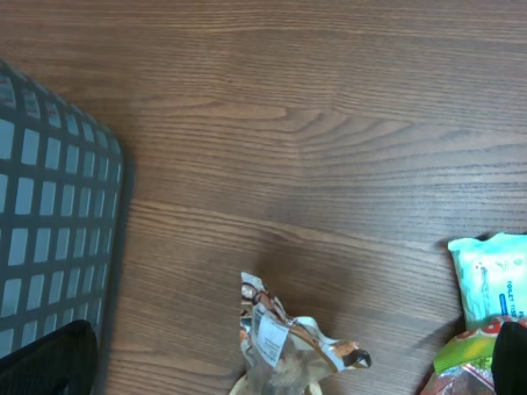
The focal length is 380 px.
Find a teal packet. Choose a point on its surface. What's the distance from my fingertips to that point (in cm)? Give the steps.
Where the fingertips would meet: pixel (285, 343), depth ≈ 9.5 cm
Teal packet: pixel (500, 263), depth ≈ 32.4 cm
Forward = object depth - fingertip depth = 32.4 - 9.5 = 22.9 cm
Right of the fingertips ≈ 18.3 cm
Down from the fingertips ≈ 1.2 cm
Straight-line distance = sqrt(forward^2 + right^2 + down^2) = sqrt(22.9^2 + 18.3^2 + 1.2^2) = 29.3 cm
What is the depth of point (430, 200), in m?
0.371
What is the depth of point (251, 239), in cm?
40.2
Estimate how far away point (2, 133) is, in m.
0.236
